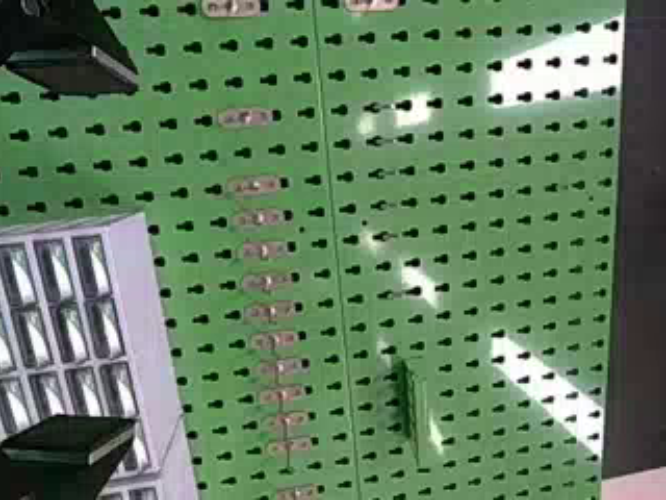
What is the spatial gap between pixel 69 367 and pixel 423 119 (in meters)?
0.589

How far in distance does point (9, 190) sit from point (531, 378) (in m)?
0.892

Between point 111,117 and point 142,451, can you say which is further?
point 111,117

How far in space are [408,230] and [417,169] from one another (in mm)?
100

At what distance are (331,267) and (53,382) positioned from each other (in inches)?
15.71

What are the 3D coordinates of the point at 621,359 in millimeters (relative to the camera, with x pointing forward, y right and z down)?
(905, 601, 227)

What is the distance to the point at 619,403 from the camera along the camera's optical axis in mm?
930

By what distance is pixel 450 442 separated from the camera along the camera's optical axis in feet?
2.715

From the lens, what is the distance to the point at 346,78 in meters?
0.661

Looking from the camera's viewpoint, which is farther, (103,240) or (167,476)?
(167,476)

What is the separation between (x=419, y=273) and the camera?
73.9cm

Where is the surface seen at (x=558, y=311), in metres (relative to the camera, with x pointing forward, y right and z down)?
(0.784, 0.404, 0.110)

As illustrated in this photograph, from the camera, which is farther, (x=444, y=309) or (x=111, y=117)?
(x=444, y=309)

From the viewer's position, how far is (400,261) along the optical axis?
73.0 centimetres

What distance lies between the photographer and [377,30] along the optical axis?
653 millimetres

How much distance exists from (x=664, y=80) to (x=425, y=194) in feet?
1.660

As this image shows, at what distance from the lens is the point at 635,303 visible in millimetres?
879

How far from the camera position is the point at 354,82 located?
0.665 metres

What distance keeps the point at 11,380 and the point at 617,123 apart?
94.7 centimetres

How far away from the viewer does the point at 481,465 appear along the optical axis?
32.75 inches

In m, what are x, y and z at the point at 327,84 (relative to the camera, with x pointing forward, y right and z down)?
(0.661, -0.007, -0.243)

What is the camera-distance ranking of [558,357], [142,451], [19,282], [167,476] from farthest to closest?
[558,357]
[167,476]
[142,451]
[19,282]

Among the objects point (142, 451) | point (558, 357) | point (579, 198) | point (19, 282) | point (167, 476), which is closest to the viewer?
point (19, 282)
